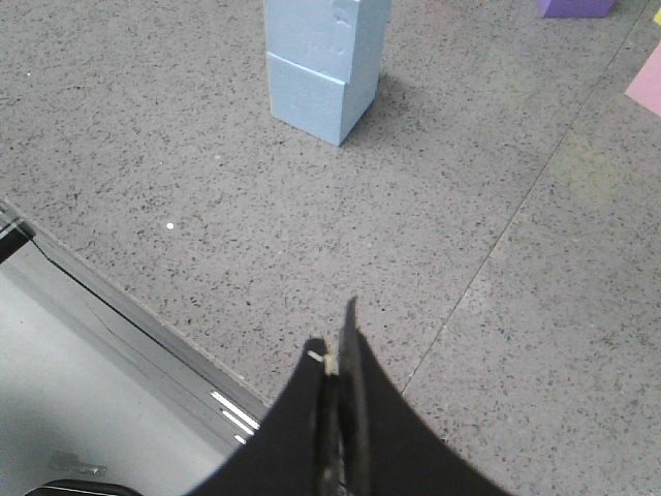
What depth would a depth sensor at the camera report for the point at (34, 407)? No need to be exact.
In camera coordinates, the point at (34, 407) has a depth of 100 cm.
Estimate the distance that separates the point at (579, 208) and the point at (194, 16). No need to be exact.
The estimated distance from the point at (194, 16) to the point at (579, 208) is 35 cm.
Measure the straight-line distance from the point at (131, 147) to the point at (410, 204). No need to be exact.
The Euclidean distance from the point at (131, 147) to the point at (410, 204) measures 20 cm.
If I drew a straight line from the point at (148, 247) to the point at (103, 85), how long would it be? No need to be exact.
distance from the point at (148, 247) to the point at (103, 85) is roughly 15 cm
From where this photo was taken, how far away is the point at (579, 208)? No need to be exact.
The point at (579, 208) has a depth from the camera of 36 cm.
Looking at this photo, is the point at (148, 247) or the point at (103, 85) farther from where the picture was taken?
Ranking the point at (148, 247) and the point at (103, 85) by depth, the farther comes out as the point at (103, 85).
